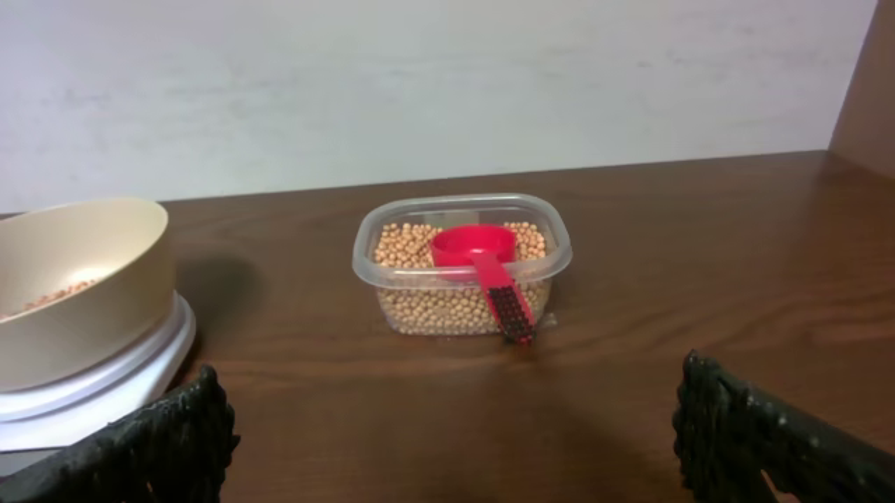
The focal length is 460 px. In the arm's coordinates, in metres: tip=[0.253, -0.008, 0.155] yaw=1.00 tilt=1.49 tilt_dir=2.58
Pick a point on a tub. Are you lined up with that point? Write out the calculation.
Tub: at (367, 270)
Where the gripper would land, going straight down: below the picture
Error right in the picture: about -0.061 m
Error up in the picture: about 0.201 m
Picture right, in the arm's axes = (cos(yaw), sin(yaw)) = (cos(1.00), sin(1.00)) = (0.540, 0.841)
Picture up, in the arm's axes = (-sin(yaw), cos(yaw)) = (-0.841, 0.540)
Move = error right * picture right + error up * picture up = -0.061 * (0.540, 0.841) + 0.201 * (-0.841, 0.540) = (-0.202, 0.057) m
Goal = tip + move = (0.253, -0.008) + (-0.202, 0.057) = (0.051, 0.049) m
Length of the move = sqrt((-0.202)^2 + 0.057^2) = 0.210 m
Lined up (within 0.02 m)? 0.210 >= 0.02, so no
